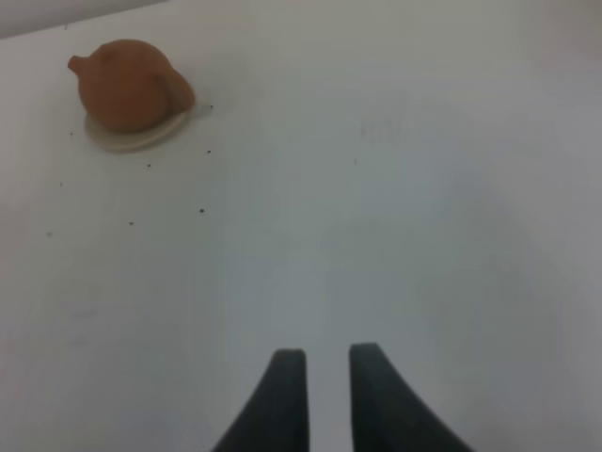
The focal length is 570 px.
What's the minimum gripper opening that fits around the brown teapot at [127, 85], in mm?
86 mm
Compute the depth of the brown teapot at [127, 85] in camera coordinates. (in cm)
50 cm
